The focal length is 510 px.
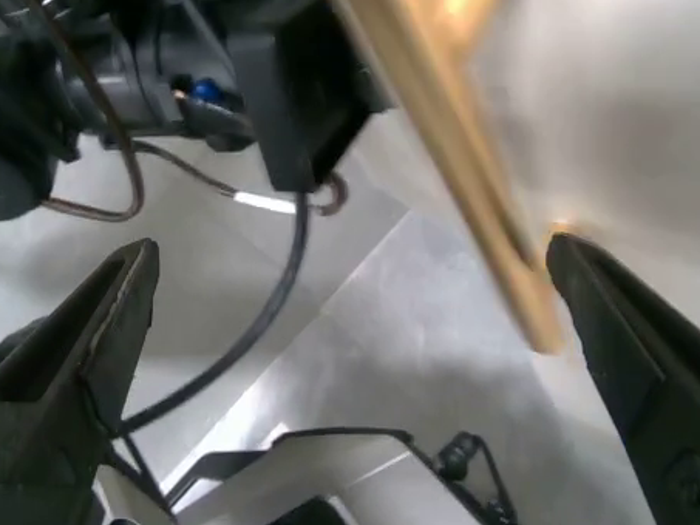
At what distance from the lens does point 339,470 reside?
0.538m

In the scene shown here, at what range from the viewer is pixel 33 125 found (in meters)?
0.212

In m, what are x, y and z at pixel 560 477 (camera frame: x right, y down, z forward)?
(0.263, 0.271, 0.648)

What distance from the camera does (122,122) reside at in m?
0.213

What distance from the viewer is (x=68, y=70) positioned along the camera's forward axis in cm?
20.2

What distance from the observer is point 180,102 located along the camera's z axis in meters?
0.199

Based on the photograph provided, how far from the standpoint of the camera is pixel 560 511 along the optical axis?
633 mm

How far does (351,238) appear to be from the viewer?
86.6 cm

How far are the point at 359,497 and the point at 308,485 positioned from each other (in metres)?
0.061

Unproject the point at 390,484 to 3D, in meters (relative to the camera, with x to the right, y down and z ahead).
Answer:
(0.040, 0.224, 0.511)

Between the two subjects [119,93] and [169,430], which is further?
[169,430]

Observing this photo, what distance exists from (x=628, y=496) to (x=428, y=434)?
9.95 inches

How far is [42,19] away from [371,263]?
29.62 inches

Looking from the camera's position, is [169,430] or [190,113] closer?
[190,113]

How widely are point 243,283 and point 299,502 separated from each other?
1.155ft

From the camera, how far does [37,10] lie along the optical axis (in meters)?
0.187

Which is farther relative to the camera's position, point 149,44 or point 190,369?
point 190,369
